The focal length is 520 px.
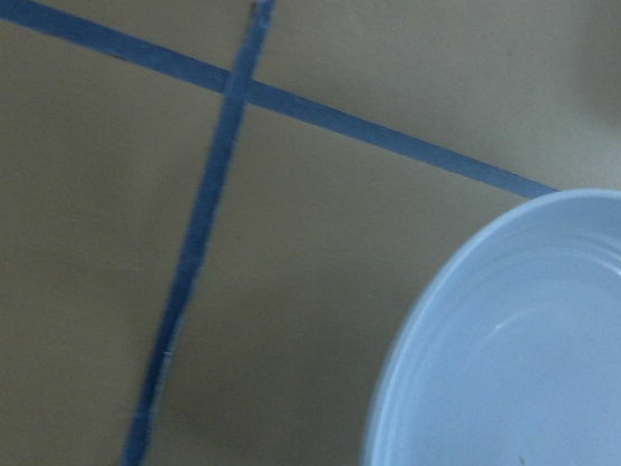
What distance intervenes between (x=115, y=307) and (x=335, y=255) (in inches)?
3.48

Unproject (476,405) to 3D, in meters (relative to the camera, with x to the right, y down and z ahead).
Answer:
(0.060, 0.062, 0.186)

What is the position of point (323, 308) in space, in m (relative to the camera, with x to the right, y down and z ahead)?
(0.006, 0.032, 0.221)

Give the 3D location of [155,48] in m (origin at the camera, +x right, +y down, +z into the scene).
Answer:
(-0.056, -0.066, 0.186)

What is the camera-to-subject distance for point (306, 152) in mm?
212

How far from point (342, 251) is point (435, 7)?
11.8 centimetres

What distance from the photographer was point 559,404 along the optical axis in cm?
19.9

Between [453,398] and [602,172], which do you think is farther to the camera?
[602,172]

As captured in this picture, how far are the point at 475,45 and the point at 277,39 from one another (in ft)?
0.325

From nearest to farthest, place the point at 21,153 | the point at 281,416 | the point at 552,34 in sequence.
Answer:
the point at 21,153 < the point at 281,416 < the point at 552,34

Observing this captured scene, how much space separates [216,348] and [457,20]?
0.180m

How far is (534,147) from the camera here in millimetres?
260

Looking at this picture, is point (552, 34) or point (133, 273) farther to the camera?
point (552, 34)

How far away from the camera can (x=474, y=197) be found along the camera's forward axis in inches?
9.75

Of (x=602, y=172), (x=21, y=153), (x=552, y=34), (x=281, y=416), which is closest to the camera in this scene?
(x=21, y=153)

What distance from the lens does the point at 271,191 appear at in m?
0.208

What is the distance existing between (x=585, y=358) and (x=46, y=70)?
225 millimetres

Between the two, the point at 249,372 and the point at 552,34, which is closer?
the point at 249,372

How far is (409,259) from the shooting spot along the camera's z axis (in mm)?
236

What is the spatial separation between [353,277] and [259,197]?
0.055m

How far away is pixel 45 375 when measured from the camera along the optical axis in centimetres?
18.4

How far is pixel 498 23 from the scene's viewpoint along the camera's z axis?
246 mm

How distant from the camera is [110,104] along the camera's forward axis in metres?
0.183
